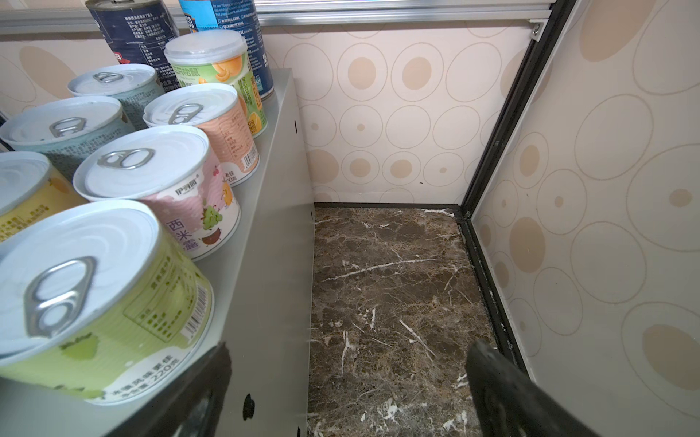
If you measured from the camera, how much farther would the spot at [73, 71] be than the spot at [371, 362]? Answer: Approx. 77 mm.
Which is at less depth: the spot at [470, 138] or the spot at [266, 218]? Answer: The spot at [266, 218].
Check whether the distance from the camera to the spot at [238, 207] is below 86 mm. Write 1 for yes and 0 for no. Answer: 0
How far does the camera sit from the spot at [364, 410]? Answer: Approx. 400 mm.
